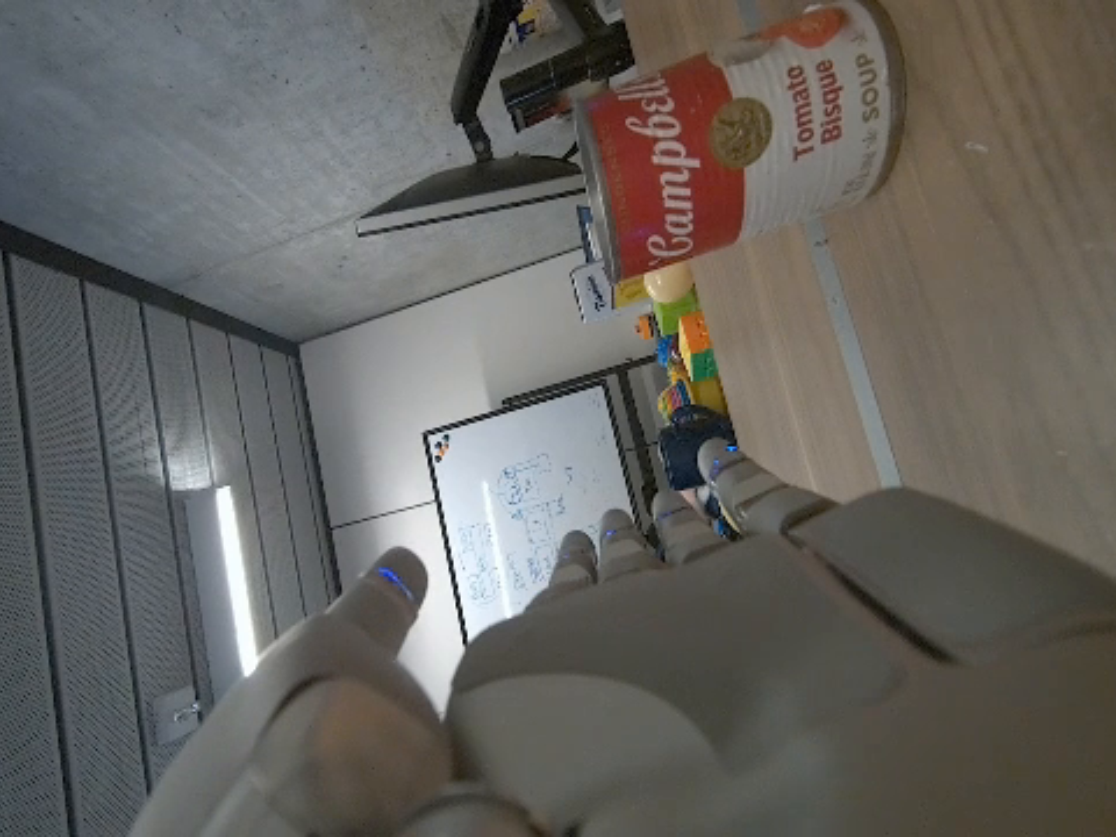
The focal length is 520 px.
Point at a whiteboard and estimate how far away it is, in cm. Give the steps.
Position in the image: (526, 463)
Edge pixels: (446, 534), (628, 488)
Span in pixels = √((628 - 446)² + (534 - 488)²) = 188 px
Physical span ≈ 74.2 cm
Depth = focal length · physical span / span in pixels = 520 · 74.2 / 188 = 205.2 cm
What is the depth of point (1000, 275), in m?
0.150
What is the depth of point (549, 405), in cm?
202.6
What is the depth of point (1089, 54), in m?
0.113
